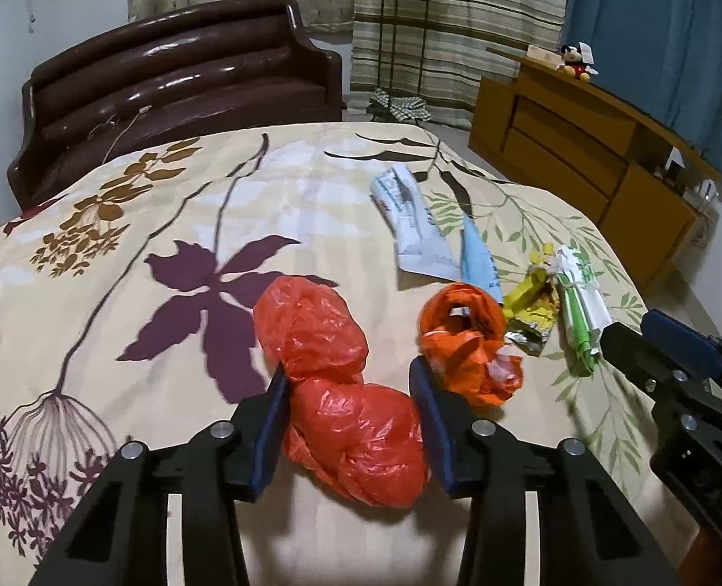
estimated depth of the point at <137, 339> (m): 0.14
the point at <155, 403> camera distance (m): 0.12
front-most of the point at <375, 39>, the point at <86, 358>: point at <86, 358>
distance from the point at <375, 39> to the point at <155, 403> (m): 2.30
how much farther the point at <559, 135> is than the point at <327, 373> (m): 0.98
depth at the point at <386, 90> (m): 1.75
